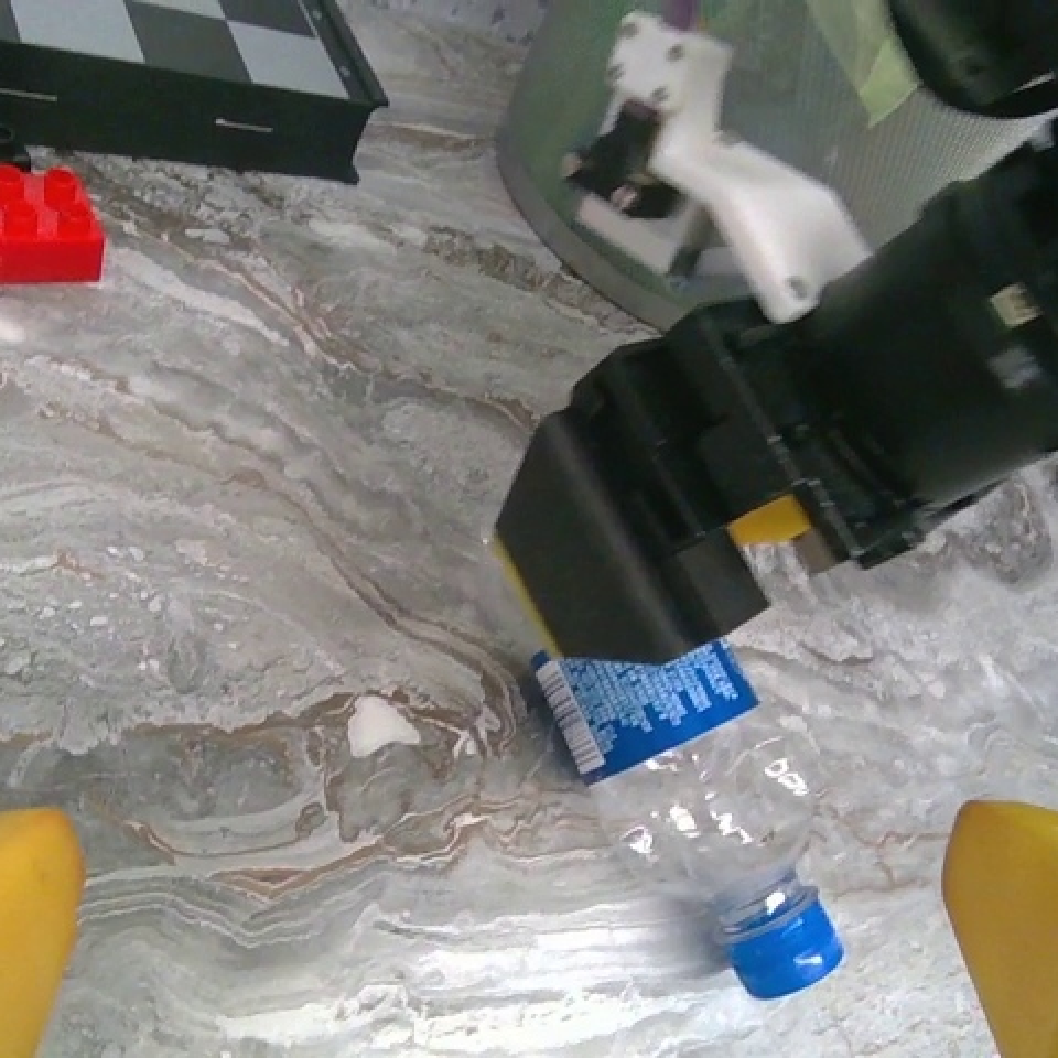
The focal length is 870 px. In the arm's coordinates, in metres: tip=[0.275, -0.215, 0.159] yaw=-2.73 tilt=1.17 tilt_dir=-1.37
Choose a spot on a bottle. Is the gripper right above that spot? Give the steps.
Bottle: pixel (693, 785)
Going straight down, the gripper lands at: (227, 1042)
Offset right in the image: about 0.138 m
Offset up in the image: about 0.085 m
Image right, in the arm's axes = (cos(yaw), sin(yaw)) = (cos(-2.73), sin(-2.73)) = (-0.916, -0.400)
Image up, in the arm's axes = (-sin(yaw), cos(yaw)) = (0.400, -0.916)
Move = offset right * image right + offset up * image up = 0.138 * (-0.916, -0.400) + 0.085 * (0.400, -0.916) = (-0.092, -0.133) m
Goal = tip + move = (0.275, -0.215) + (-0.092, -0.133) = (0.183, -0.348) m
Distance to move = sqrt((-0.092)^2 + (-0.133)^2) = 0.162 m
Lined up (within 0.02 m)? 0.162 >= 0.02, so no
